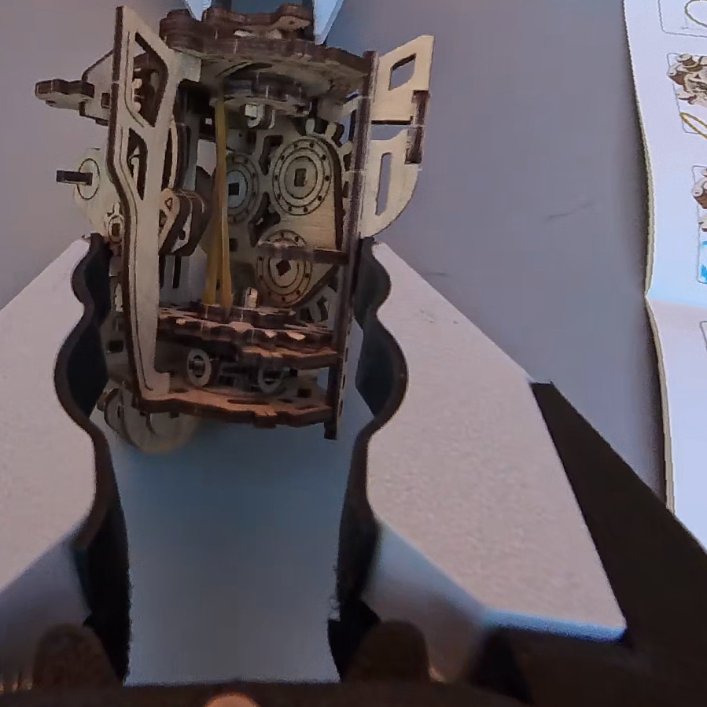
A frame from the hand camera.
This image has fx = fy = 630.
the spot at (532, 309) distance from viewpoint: 21.2 cm
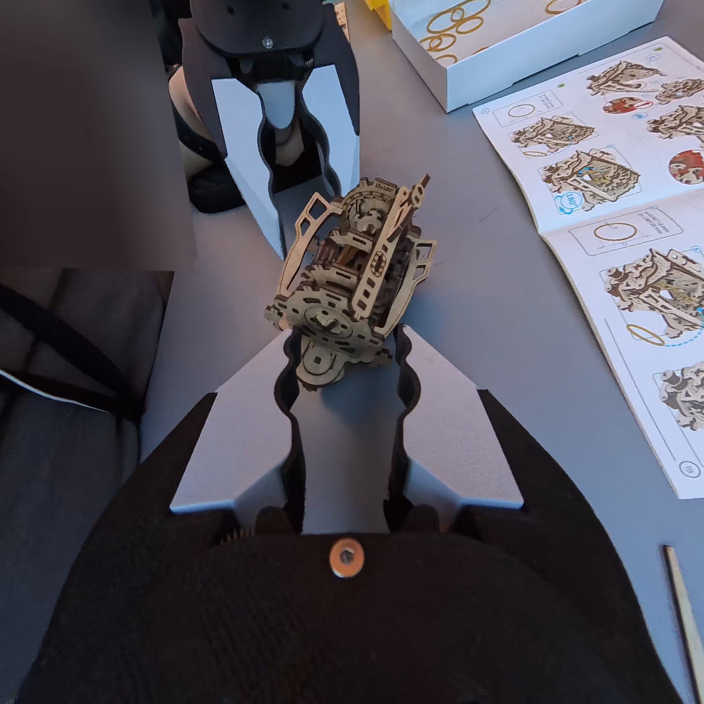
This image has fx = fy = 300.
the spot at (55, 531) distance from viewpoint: 17.2 cm
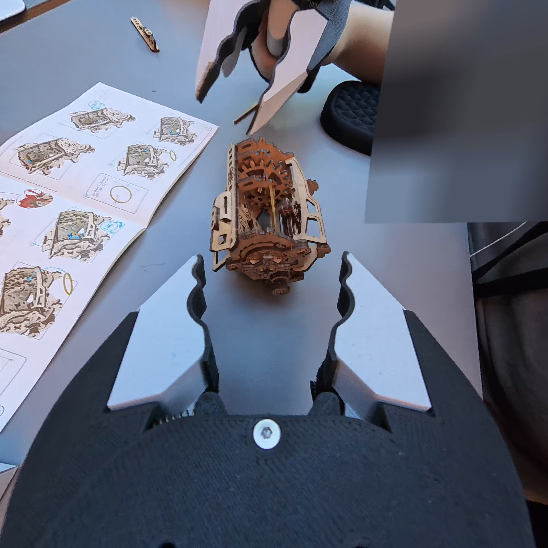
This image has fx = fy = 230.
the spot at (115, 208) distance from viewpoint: 19.5 cm
